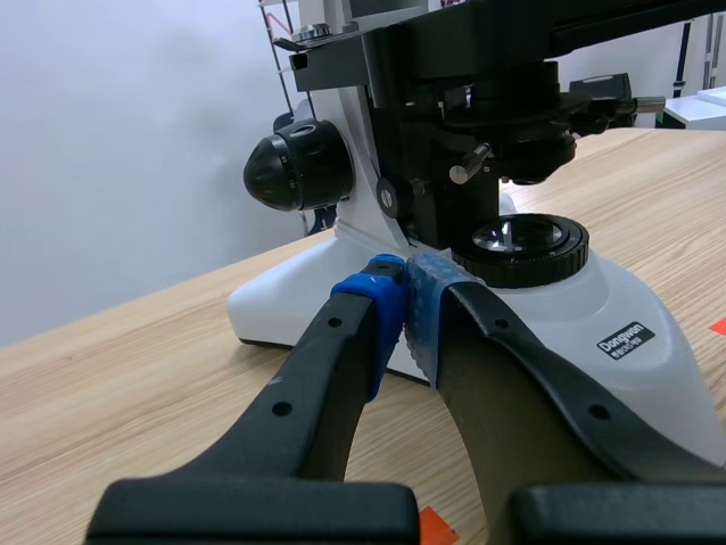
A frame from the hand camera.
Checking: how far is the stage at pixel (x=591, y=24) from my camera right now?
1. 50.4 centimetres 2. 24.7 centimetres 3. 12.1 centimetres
3. 12.1 centimetres
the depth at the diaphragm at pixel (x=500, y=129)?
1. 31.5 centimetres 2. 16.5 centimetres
2. 16.5 centimetres
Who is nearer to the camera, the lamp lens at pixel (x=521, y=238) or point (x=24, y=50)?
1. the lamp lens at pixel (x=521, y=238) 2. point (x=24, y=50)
1. the lamp lens at pixel (x=521, y=238)
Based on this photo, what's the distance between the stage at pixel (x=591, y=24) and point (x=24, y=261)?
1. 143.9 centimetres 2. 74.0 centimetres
1. 143.9 centimetres
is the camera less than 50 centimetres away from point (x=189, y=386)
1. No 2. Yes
2. Yes
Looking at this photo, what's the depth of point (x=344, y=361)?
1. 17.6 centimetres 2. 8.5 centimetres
2. 8.5 centimetres
